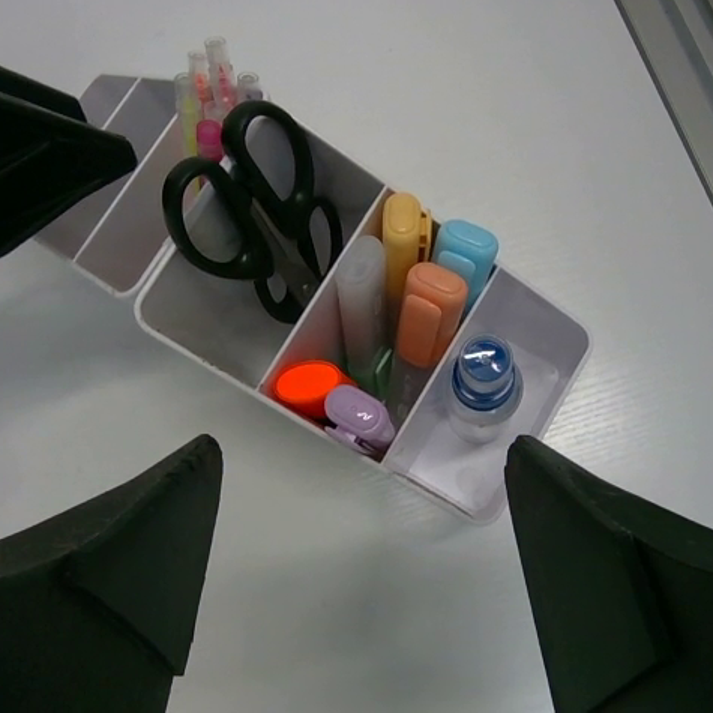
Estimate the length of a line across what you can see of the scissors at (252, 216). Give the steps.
True size: about 6.1 cm
Edges: (215, 274), (305, 136)
Size in the image = sqrt((305 - 215)^2 + (274 - 136)^2) = 165 px
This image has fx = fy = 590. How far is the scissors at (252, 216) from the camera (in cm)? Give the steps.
Depth = focal length * true size / size in the image = 590 * 6.1 / 165 = 21.8 cm
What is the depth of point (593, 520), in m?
0.09
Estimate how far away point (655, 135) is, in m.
0.33
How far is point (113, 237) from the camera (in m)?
0.24
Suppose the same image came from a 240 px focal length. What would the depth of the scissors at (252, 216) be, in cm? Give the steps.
Depth = focal length * true size / size in the image = 240 * 6.1 / 165 = 8.9 cm
